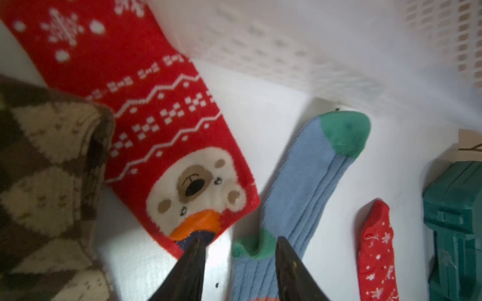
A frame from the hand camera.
Question: Given that the blue-grey sock near (328, 144) won't move, must the red sock near (101, 52) go left or right to reach it?
Answer: right

Question: The red sock near (101, 52) is the goal: which vertical direction on screen gets the blue-grey sock near (328, 144) there?
Answer: up

Question: Would getting the blue-grey sock near (328, 144) to the red sock near (101, 52) involve moving it closer to the camera or farther from the camera?
Answer: closer

